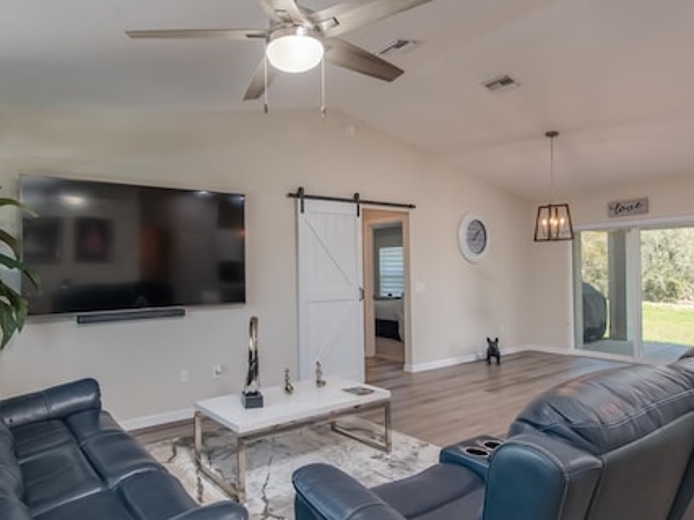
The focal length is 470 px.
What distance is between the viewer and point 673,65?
4070 millimetres

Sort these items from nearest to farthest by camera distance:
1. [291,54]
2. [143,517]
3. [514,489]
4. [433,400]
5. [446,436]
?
[514,489] → [143,517] → [291,54] → [446,436] → [433,400]

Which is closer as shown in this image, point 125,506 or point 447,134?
point 125,506

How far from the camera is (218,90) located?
12.2 ft

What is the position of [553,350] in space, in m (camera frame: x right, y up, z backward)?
(3.11, -1.38, -7.70)

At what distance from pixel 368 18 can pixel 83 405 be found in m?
2.59

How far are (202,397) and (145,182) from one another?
203 cm

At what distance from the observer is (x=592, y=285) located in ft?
24.5

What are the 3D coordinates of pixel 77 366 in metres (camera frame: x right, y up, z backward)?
(-2.18, -0.86, -3.56)

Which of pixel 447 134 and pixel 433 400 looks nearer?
pixel 433 400

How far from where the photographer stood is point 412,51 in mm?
3745

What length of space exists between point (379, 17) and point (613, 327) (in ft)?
21.9

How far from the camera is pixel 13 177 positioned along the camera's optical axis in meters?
3.28

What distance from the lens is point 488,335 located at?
729cm

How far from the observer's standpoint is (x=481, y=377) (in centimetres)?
596

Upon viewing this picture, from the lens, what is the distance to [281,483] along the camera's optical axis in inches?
116

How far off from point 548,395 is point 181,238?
3.46 m

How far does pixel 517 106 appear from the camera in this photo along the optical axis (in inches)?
196

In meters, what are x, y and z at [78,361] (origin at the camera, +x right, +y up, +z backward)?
(-2.17, -0.82, -3.57)

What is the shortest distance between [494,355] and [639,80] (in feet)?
12.7

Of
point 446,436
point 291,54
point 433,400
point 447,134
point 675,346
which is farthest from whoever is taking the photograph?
point 675,346

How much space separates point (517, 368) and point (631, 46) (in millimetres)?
4074

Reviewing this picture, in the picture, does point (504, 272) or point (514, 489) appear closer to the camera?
point (514, 489)
